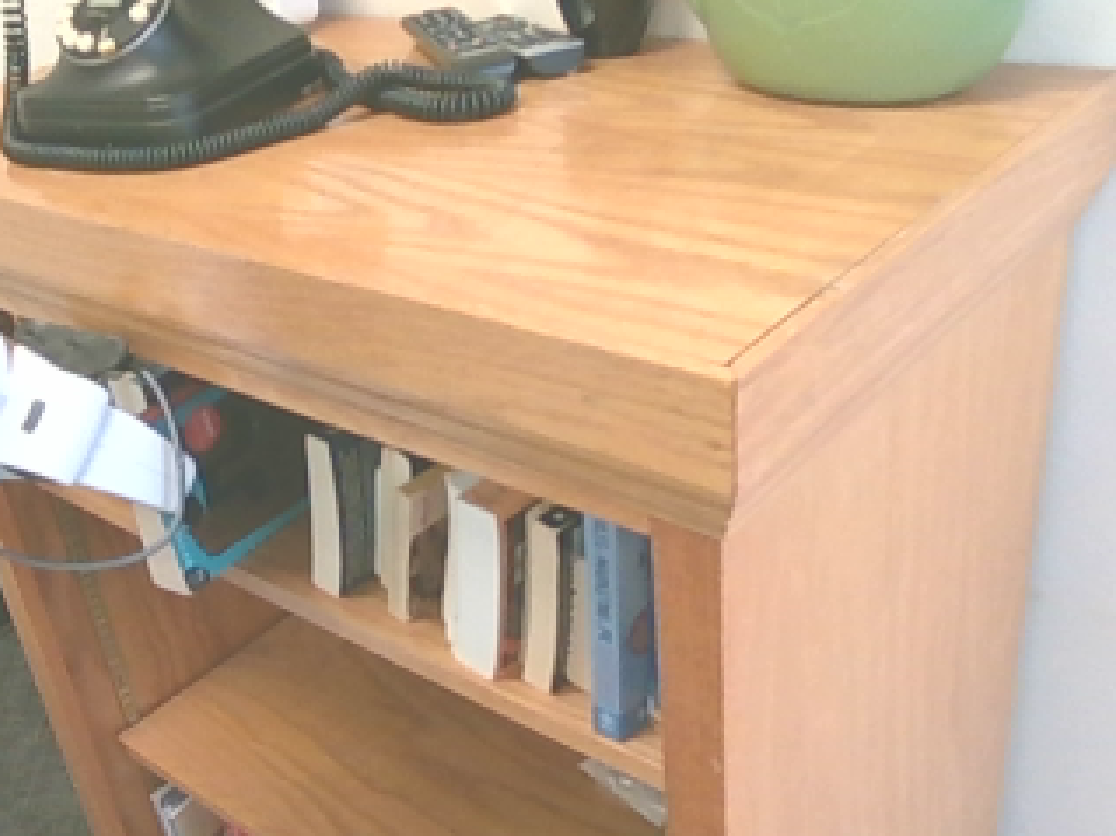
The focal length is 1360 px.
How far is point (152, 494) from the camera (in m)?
0.84
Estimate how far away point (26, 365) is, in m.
0.82
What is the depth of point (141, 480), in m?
0.83
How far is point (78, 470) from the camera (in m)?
0.80
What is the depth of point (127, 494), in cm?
82.5
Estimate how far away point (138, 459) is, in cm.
82.5
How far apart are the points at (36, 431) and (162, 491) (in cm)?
8.5
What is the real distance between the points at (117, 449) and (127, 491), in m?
0.03
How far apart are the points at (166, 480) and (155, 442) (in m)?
0.03
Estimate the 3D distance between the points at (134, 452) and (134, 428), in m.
0.01
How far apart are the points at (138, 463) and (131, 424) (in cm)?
2.4
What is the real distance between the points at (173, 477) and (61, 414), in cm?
8.2
